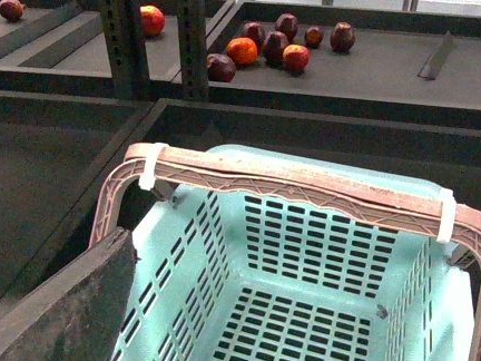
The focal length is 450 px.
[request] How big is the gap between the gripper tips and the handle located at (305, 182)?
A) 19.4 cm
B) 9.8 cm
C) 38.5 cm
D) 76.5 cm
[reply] A
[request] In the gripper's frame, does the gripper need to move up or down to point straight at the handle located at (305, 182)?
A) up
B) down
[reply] B
